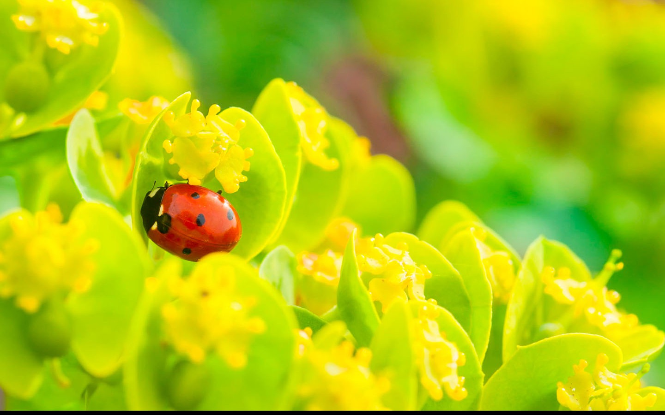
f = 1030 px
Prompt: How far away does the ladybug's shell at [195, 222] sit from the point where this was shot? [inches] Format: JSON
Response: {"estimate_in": 3.1}

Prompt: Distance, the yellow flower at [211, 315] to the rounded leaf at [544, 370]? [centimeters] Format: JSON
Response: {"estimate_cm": 2.7}

